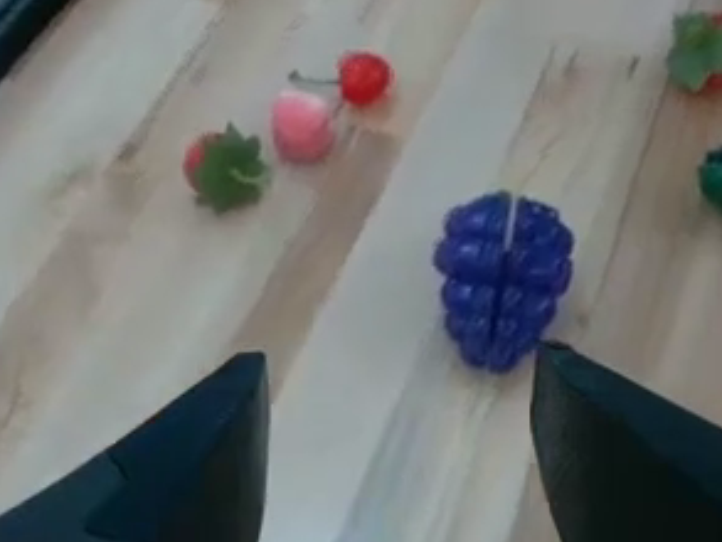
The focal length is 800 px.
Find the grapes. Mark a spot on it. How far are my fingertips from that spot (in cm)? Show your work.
Where the fingertips would meet: at (395, 384), depth ≈ 11.0 cm
Grapes: at (506, 277), depth ≈ 27.7 cm
Ahead = object depth - fingertip depth = 27.7 - 11.0 = 16.7 cm
Right of the fingertips ≈ 5.4 cm
Down from the fingertips ≈ -0.8 cm
Straight-line distance = √(ahead² + right² + down²) = √(16.7² + 5.4² + (-0.8)²) = 17.6 cm
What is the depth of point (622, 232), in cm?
32.2
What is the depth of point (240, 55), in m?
0.414
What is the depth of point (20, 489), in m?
0.305
